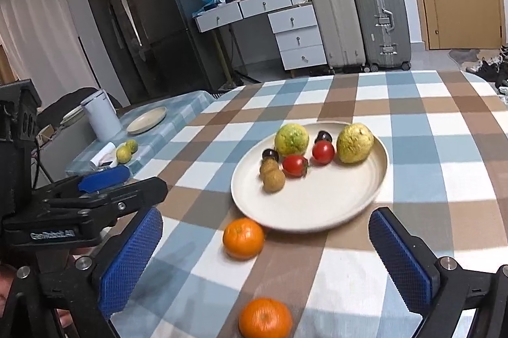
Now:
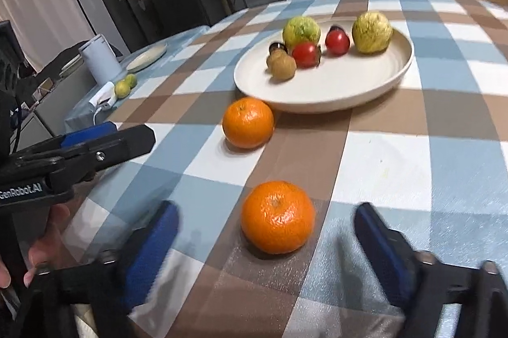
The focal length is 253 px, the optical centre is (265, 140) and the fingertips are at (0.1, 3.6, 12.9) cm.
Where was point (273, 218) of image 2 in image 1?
[262, 325]
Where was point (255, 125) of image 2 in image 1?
[249, 245]
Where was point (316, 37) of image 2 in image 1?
[305, 145]
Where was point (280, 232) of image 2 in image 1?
[266, 334]
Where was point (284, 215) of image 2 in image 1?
[269, 324]
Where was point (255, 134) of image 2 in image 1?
[248, 251]
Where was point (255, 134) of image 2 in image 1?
[248, 250]
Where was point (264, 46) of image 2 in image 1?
[258, 149]
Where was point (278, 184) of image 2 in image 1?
[265, 302]
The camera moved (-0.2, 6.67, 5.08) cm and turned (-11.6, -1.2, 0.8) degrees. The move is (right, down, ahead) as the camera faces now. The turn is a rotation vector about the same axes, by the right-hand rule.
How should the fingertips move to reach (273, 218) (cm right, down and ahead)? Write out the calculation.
In image 1: (262, 325)
Lens distortion: too large to triangulate
Depth by eye: about 12.7 cm
Right of the camera = (x - centre x) * depth / focal length = (273 - 265) * 12.7 / 253 = 0.4 cm
Down from the camera = (y - centre y) * depth / focal length = (218 - 140) * 12.7 / 253 = 3.9 cm
From the fingertips = (right, down, depth) - fingertips = (0.4, 3.9, 12.7) - (0.1, 3.6, 12.9) = (0.3, 0.3, -0.2) cm
Between the fingers? yes
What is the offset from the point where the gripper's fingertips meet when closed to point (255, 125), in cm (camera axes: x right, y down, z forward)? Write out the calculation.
In image 1: (249, 245)
Lens distortion: too large to triangulate
Depth by eye: about 20.4 cm
Right of the camera = (x - centre x) * depth / focal length = (255 - 265) * 20.4 / 253 = -0.8 cm
Down from the camera = (y - centre y) * depth / focal length = (125 - 140) * 20.4 / 253 = -1.2 cm
From the fingertips = (right, down, depth) - fingertips = (-0.8, -1.2, 20.4) - (0.1, 3.6, 12.9) = (-0.9, -4.8, 7.5) cm
Between the fingers? no
